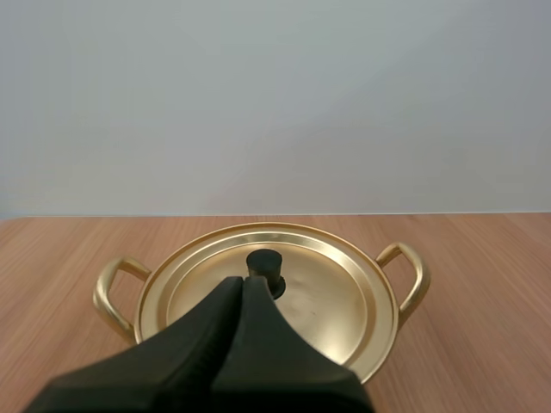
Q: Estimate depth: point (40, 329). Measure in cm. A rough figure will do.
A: 28 centimeters
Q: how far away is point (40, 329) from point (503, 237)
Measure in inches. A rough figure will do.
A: 19 inches
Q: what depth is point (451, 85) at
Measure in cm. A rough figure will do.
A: 37 centimeters
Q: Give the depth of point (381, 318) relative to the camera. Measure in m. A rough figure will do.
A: 0.21 meters
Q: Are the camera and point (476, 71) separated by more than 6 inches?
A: yes
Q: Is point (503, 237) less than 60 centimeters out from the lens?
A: yes
